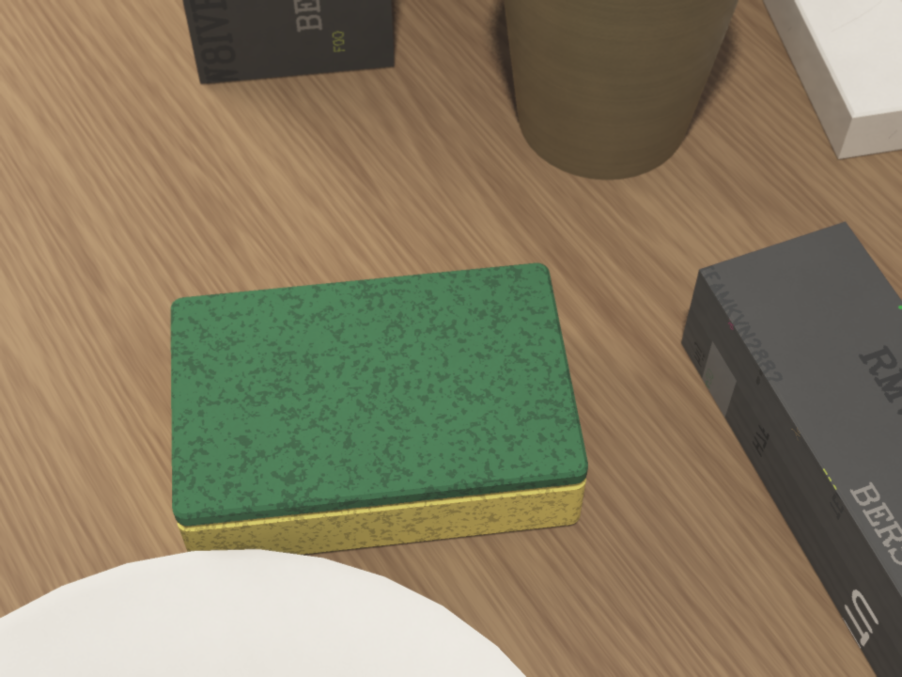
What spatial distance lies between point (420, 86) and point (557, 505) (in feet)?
0.563

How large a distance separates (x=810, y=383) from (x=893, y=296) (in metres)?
0.038

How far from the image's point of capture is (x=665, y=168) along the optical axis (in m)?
0.448

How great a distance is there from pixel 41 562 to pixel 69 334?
7.4 centimetres

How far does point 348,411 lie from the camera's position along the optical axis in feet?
1.184

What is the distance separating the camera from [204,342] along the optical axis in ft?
1.224

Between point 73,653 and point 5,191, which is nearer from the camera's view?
point 73,653

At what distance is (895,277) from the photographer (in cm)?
42.3

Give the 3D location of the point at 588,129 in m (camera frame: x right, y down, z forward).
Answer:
(0.042, -0.064, 0.422)

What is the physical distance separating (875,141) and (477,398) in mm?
173

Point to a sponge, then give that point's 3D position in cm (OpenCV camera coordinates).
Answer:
[373, 413], at (-2.0, 2.0, 36.1)

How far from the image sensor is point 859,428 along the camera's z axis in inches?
13.74

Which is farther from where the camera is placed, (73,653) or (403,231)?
(403,231)

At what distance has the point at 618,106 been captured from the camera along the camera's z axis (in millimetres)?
410

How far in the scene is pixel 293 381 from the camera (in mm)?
366

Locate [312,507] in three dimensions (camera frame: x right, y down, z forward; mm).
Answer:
(-35, 42, 347)

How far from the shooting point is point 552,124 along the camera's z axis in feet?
1.409

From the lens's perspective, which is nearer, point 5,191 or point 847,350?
point 847,350
